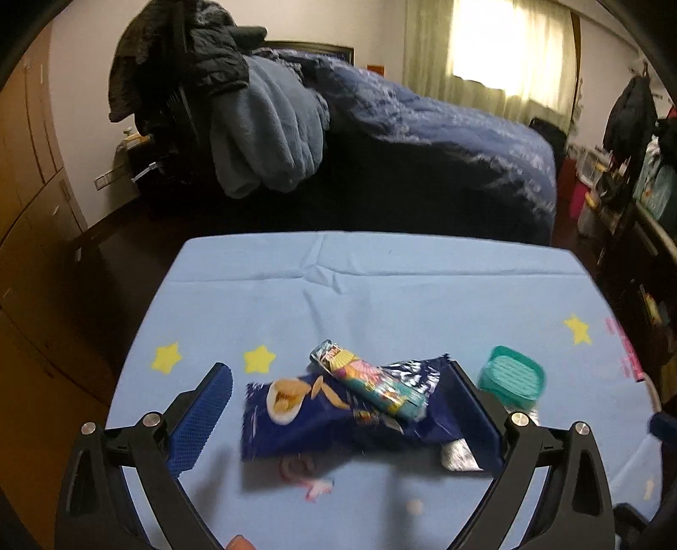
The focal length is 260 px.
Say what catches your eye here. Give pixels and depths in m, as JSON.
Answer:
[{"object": "teal lidded tub", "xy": [512, 376], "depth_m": 0.149}, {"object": "silver foil packet", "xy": [459, 454], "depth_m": 0.122}, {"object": "light-blue star-print tablecloth", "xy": [381, 288], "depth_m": 0.225}, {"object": "small colourful wrapper", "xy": [372, 385], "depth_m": 0.147}, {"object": "dark blue snack wrapper", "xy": [321, 419], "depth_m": 0.121}]

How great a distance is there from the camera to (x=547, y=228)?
41.0 centimetres

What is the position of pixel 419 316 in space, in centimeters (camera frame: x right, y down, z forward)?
(7.0, 2.1, 20.4)

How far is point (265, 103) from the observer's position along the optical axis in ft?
1.326

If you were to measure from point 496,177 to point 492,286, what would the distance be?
1.236 feet

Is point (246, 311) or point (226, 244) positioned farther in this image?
point (226, 244)

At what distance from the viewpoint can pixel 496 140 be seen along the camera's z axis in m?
0.504

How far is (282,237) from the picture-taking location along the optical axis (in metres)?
0.274

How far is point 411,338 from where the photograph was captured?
0.621 ft

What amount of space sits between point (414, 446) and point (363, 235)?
21.4 cm

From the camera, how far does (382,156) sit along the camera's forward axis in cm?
59.9

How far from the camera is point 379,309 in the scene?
20.8 centimetres

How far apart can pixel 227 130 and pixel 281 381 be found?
19.97 inches

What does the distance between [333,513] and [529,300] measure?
263 mm

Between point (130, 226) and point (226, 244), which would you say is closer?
point (226, 244)

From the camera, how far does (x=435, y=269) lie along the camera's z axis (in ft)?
0.804

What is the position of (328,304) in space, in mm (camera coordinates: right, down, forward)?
(-4, 11, 211)

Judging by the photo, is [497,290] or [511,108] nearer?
[497,290]
